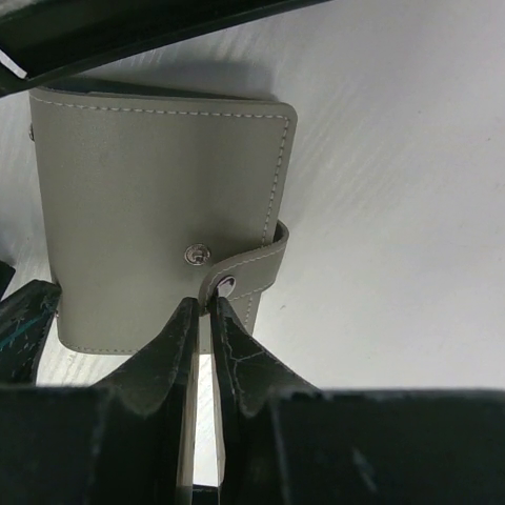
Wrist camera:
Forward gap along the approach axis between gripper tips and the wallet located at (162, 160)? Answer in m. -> about 0.024 meters
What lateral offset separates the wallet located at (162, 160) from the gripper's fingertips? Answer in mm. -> 12 millimeters to the left
